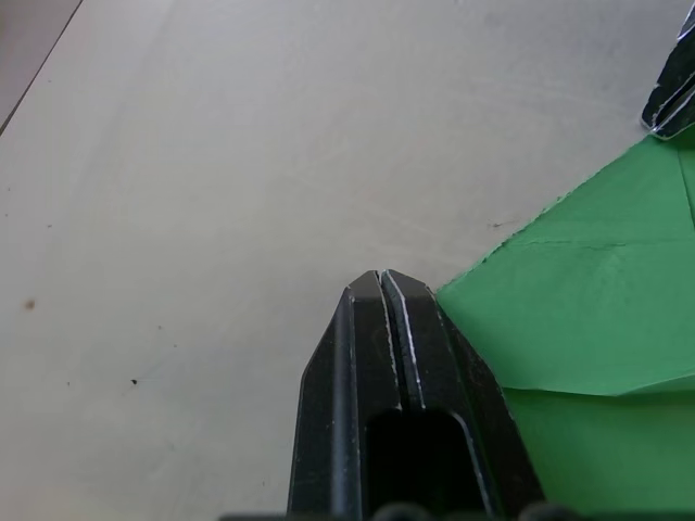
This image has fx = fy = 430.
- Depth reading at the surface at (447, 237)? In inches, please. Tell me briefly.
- About 4.1 inches.
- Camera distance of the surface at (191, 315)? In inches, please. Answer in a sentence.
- That's 4.3 inches.
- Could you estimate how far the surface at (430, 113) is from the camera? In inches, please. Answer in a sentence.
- I'd estimate 4.7 inches.
